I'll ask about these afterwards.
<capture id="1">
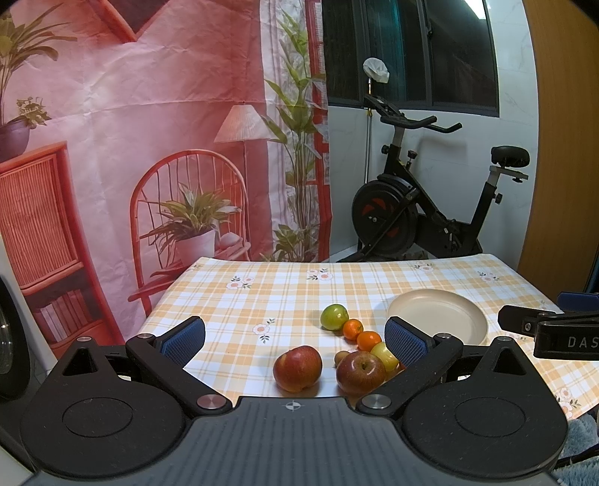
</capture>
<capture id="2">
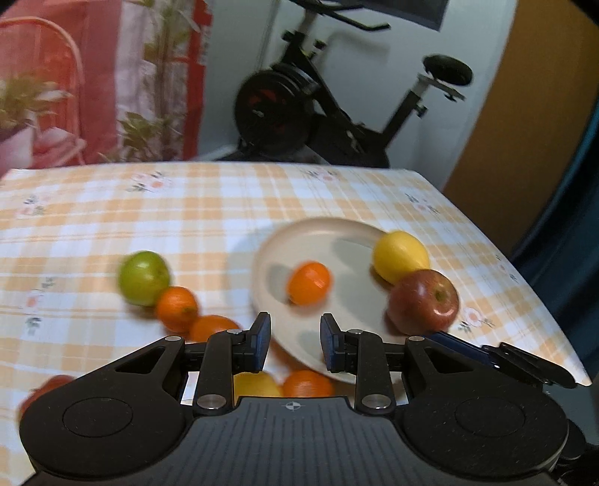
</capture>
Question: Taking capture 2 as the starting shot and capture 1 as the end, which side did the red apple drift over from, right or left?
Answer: right

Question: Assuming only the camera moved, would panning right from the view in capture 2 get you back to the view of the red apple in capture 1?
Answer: yes

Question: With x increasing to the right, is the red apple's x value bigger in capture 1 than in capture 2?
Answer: no

